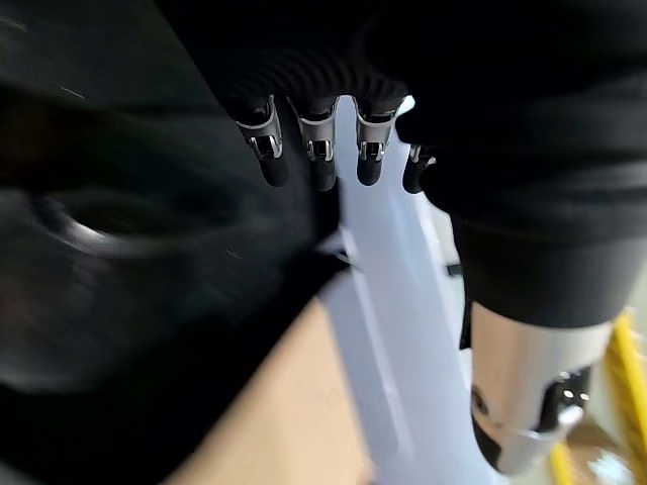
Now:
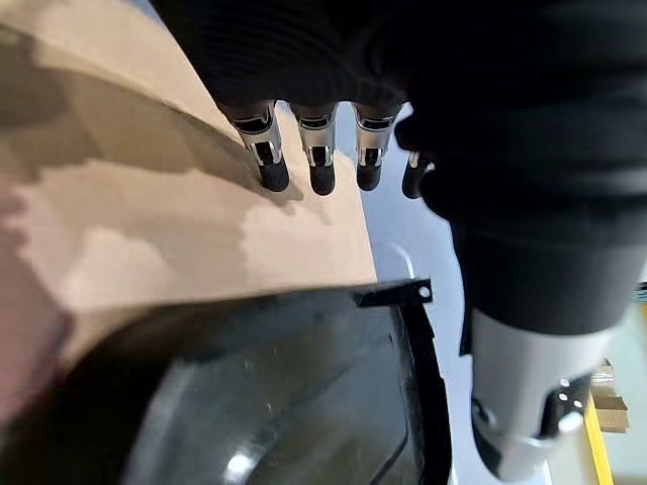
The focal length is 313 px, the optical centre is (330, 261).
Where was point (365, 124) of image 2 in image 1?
on the gripper
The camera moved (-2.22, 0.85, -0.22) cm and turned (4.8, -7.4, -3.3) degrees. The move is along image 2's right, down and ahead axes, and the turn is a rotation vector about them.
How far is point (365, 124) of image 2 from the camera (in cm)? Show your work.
Same point in image 1: it moves with the camera, so can't triangulate
Estimated depth ≈ 13.4 cm
